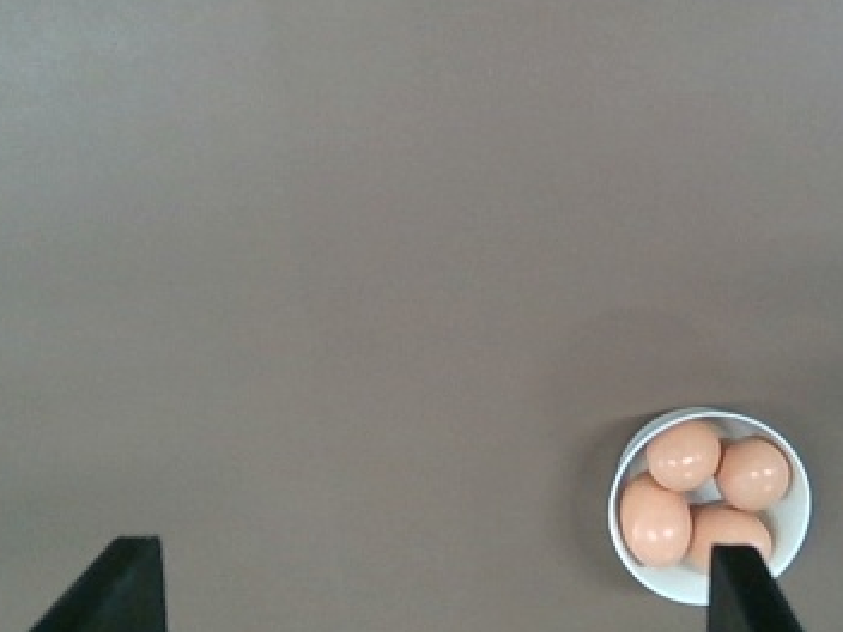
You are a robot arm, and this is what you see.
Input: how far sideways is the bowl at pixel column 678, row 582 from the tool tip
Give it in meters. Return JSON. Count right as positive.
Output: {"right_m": 0.116}
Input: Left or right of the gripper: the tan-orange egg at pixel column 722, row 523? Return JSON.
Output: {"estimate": "right"}
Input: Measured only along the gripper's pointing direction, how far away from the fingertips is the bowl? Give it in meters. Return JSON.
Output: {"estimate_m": 0.360}
